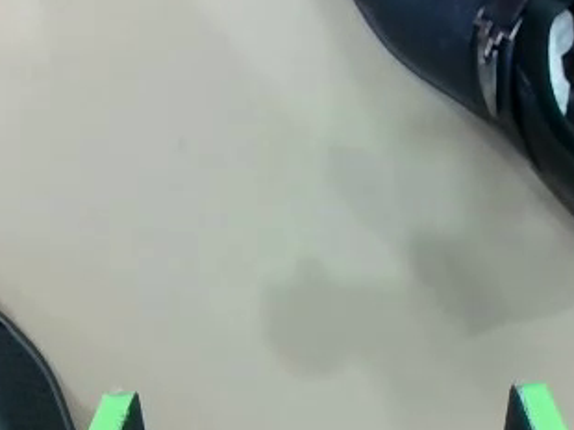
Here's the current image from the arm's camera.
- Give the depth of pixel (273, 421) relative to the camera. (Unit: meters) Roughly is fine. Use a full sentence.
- The distance between the lens and pixel (273, 421) is 0.33 meters.
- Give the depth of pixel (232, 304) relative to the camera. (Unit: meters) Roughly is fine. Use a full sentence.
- The distance between the lens and pixel (232, 304) is 0.33 meters.
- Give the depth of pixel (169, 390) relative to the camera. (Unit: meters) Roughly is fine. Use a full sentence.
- The distance between the lens and pixel (169, 390) is 0.34 meters.
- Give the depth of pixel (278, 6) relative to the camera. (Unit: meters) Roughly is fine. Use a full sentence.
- The distance between the lens and pixel (278, 6) is 0.34 meters.
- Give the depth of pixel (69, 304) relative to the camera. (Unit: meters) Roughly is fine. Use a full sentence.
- The distance between the lens and pixel (69, 304) is 0.34 meters.
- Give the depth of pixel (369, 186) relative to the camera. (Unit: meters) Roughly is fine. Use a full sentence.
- The distance between the lens and pixel (369, 186) is 0.33 meters.
